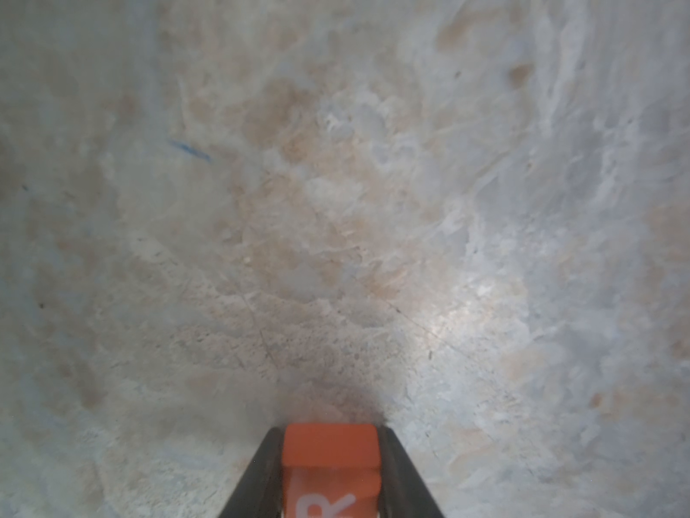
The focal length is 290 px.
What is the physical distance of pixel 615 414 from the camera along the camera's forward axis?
0.310 ft

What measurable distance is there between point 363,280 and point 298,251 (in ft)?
0.062

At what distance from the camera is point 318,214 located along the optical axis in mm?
73

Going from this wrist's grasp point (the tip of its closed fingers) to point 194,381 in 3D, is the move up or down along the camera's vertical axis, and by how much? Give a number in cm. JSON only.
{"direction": "up", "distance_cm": 2.1}

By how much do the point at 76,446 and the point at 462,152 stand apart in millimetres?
140

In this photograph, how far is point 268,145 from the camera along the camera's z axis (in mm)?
68

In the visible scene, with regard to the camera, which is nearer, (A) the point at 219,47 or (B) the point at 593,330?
(A) the point at 219,47

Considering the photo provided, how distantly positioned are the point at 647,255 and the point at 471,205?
0.167 ft

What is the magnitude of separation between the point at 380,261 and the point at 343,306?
0.016 meters

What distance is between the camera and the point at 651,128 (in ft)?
0.240

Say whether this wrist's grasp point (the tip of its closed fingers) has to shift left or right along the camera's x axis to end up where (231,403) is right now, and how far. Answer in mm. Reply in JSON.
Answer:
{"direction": "left", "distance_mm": 30}

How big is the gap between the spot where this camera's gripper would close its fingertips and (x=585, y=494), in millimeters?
94

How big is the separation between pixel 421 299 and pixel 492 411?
0.044m

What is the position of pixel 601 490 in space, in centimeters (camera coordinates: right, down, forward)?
(9.1, 7.7, 10.3)

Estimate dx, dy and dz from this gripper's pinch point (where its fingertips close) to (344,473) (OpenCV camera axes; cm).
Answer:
(0.4, -0.1, -1.7)

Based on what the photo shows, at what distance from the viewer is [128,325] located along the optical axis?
0.253ft

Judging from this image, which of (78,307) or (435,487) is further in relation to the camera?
(435,487)

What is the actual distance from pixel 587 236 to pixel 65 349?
0.146 m

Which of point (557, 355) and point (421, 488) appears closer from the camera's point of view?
point (421, 488)

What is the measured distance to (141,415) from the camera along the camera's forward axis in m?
0.085

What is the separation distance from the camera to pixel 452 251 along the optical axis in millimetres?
78

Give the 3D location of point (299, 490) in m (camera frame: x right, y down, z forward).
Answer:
(-0.012, 0.058, 0.075)

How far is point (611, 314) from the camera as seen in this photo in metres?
0.085

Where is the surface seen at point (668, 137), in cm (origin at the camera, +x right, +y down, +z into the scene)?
(7.6, -2.7, 7.4)

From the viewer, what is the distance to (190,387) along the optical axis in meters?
0.083
